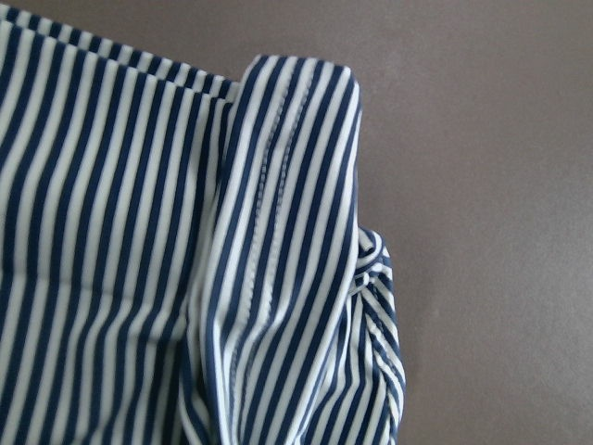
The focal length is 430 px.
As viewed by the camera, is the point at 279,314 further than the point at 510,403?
No

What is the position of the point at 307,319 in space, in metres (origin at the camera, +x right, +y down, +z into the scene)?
(0.003, 0.032, 0.141)

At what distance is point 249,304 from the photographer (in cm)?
13.6

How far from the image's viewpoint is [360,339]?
0.536 ft

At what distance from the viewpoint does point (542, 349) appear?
7.66 inches

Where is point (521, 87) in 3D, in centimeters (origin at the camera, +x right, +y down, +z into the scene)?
(9.9, -5.9, 19.0)

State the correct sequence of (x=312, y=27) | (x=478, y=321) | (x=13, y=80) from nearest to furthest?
(x=13, y=80) → (x=312, y=27) → (x=478, y=321)

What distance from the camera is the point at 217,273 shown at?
0.134 meters

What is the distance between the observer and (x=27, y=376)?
5.14 inches

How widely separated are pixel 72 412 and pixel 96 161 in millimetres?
79

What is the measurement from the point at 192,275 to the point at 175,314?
14 mm

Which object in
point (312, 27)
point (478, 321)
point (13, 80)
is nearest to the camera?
point (13, 80)

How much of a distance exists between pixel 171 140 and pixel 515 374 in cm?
17.5

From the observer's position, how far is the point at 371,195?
0.169 metres

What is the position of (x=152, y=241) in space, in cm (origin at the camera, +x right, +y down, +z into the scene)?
(-4.6, 0.6, 13.7)

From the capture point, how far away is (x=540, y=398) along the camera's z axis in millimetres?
194

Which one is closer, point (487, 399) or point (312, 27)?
point (312, 27)

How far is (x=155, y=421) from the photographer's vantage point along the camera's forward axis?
0.463 feet

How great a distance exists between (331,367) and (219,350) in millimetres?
44

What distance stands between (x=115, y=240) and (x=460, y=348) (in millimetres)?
143

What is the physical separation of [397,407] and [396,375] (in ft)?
0.038

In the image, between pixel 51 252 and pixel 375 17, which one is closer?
pixel 51 252

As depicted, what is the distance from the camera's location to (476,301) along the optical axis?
7.25 inches
